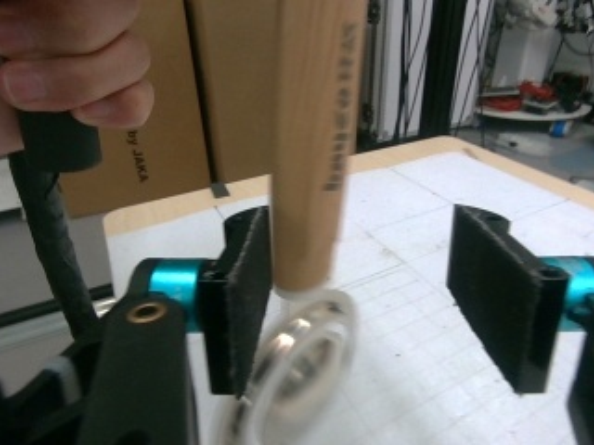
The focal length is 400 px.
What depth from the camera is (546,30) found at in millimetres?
2612

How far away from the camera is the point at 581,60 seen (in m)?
2.893

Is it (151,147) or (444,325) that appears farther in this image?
(151,147)

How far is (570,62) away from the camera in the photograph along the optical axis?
116.52 inches

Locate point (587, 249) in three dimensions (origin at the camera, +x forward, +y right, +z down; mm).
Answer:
(386, 291, 27)

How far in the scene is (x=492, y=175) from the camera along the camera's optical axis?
1.792 ft

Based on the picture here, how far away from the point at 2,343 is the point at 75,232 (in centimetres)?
62.2

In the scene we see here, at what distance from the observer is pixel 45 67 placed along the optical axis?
13.7cm

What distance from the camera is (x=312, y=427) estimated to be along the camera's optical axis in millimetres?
243

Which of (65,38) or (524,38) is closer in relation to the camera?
(65,38)

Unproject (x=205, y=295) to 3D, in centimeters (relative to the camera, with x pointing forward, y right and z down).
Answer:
(7.8, -1.7, 1.4)

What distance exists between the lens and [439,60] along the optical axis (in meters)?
1.347

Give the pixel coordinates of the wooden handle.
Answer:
(316, 139)

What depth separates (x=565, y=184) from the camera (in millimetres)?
511

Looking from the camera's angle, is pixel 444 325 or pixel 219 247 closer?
pixel 444 325

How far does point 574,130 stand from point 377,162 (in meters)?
2.791

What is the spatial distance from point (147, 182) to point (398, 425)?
179.5 cm

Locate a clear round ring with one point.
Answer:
(301,356)

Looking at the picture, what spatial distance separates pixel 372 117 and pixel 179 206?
1.906 meters
